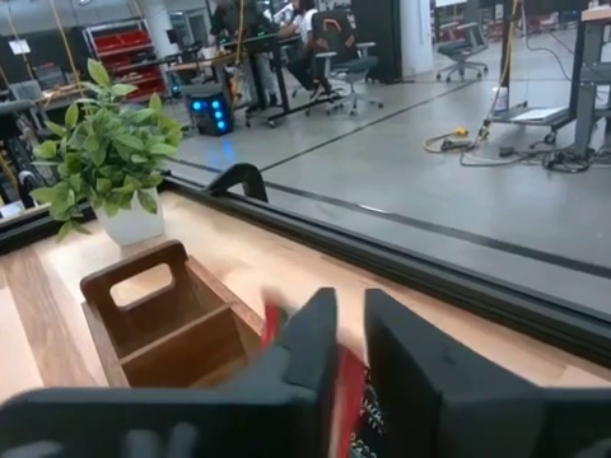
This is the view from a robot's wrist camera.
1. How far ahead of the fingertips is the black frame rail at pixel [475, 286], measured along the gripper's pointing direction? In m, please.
Roughly 0.144 m.
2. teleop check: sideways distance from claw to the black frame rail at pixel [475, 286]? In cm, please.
Right 9.7 cm.
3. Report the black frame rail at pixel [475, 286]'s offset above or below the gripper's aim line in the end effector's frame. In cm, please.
Down 7.3 cm.
